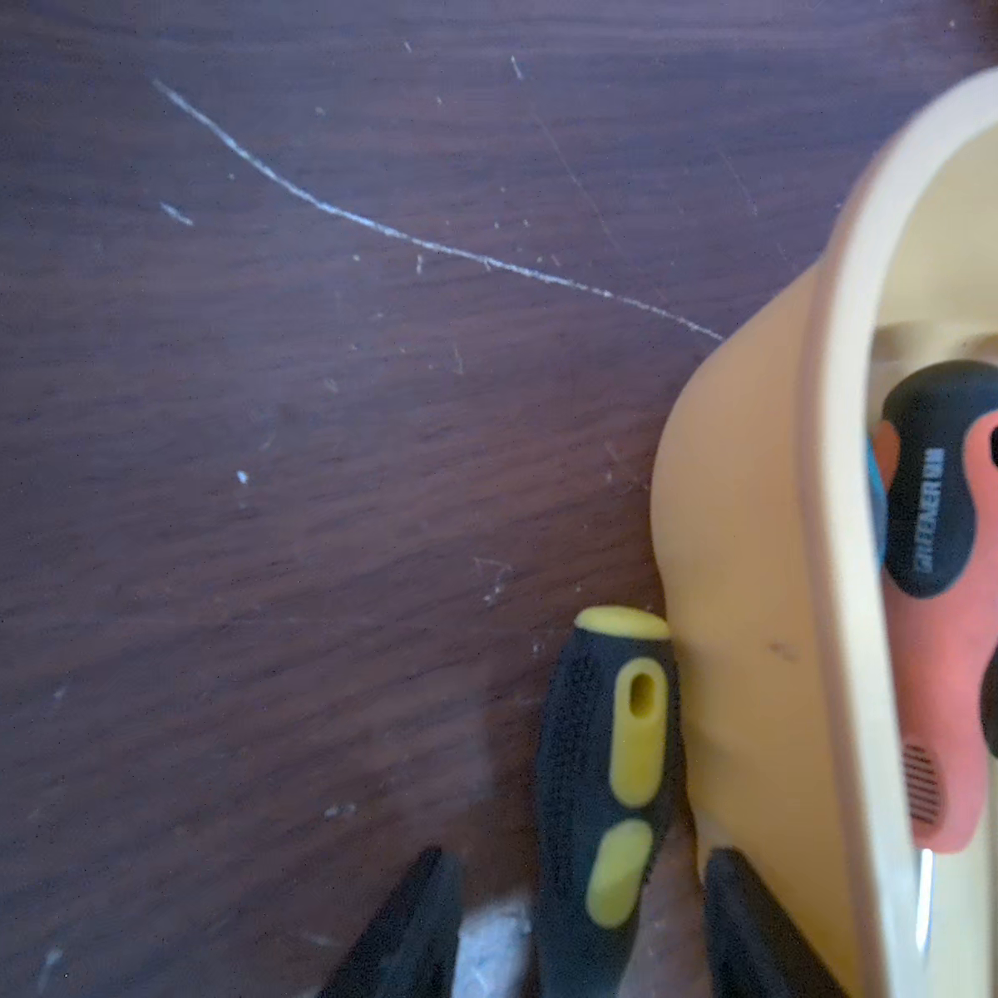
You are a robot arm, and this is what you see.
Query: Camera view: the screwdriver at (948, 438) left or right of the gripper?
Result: right
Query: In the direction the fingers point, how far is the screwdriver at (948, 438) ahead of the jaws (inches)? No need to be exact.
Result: 2 inches
